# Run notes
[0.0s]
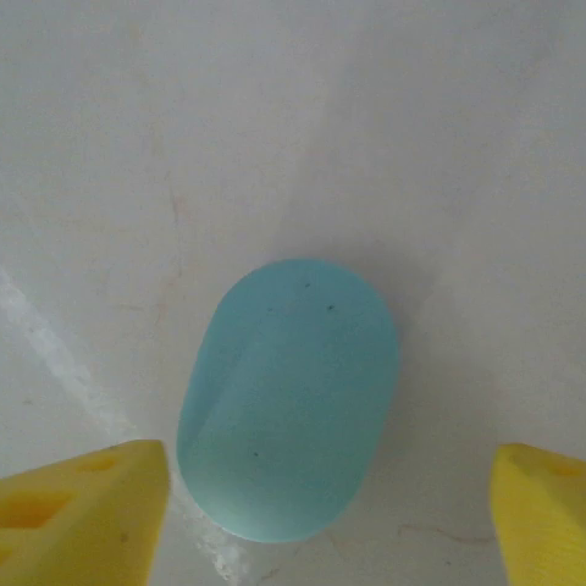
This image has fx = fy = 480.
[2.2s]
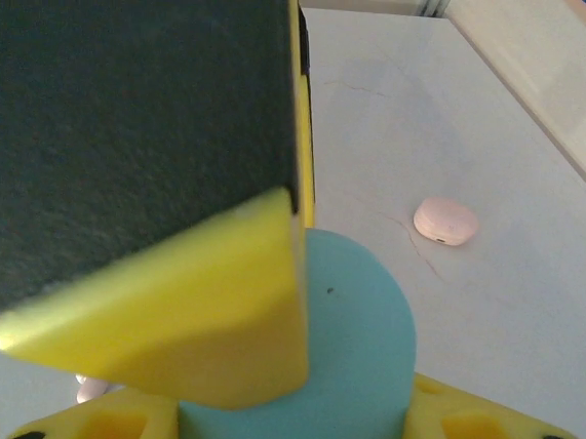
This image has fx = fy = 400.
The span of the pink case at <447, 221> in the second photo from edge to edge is 58 mm.
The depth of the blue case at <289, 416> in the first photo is 96 mm.
